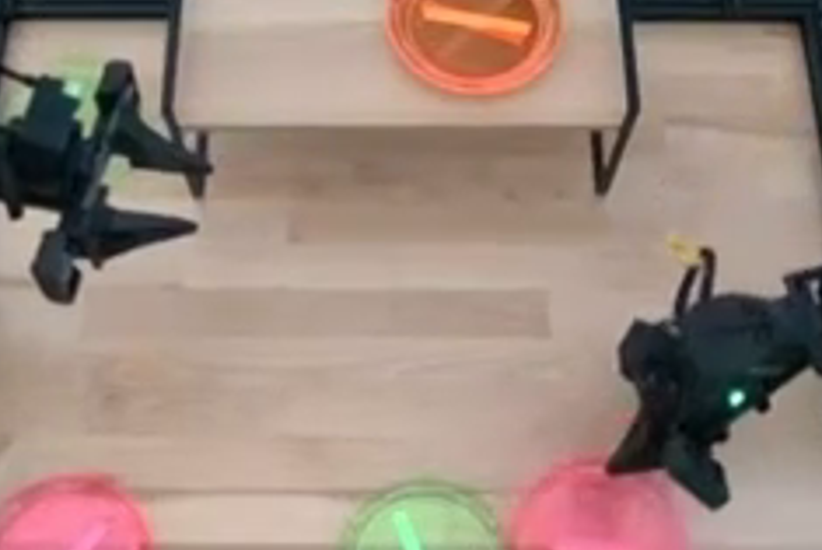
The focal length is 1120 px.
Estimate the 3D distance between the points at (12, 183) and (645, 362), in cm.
48.6
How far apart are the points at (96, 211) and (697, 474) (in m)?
0.471
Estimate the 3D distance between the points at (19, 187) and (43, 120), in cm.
7.4
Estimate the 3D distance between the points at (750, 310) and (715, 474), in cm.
12.8
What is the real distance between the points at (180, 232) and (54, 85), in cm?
13.4
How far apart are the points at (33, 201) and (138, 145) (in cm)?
8.4
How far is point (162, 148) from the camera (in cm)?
81.6
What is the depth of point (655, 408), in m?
0.915
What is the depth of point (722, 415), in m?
0.866
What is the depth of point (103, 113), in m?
0.837
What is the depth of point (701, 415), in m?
0.869
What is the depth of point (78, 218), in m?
0.776
